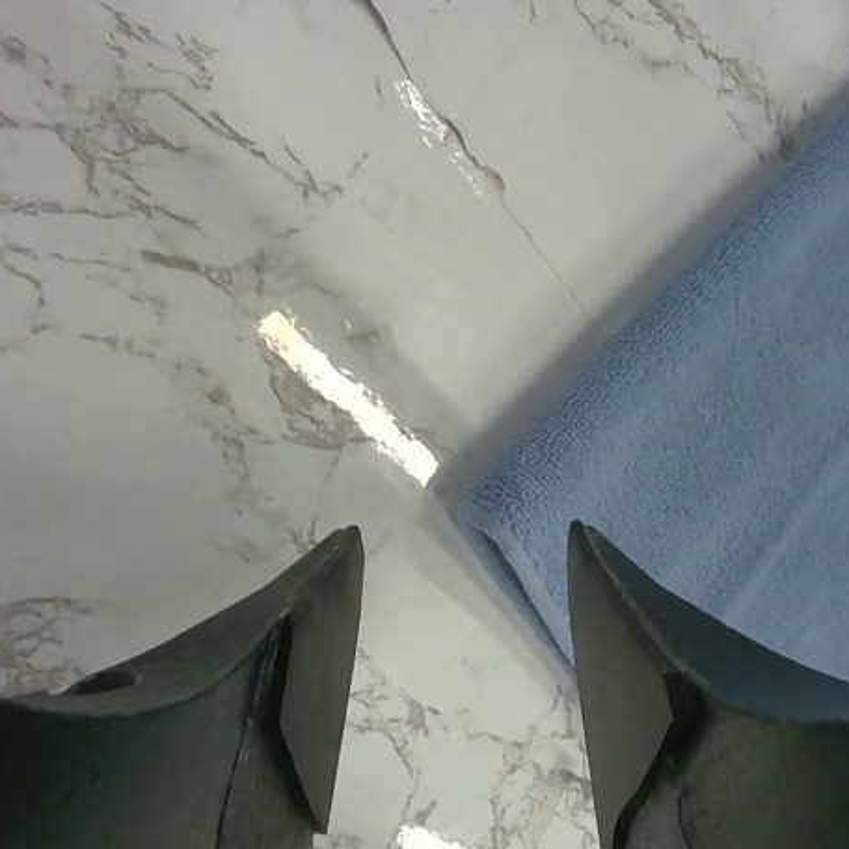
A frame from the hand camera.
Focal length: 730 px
Tell the distance of the fingers tips to the blue towel @ (795, 438). Use mm. Digits only. Answer: 149
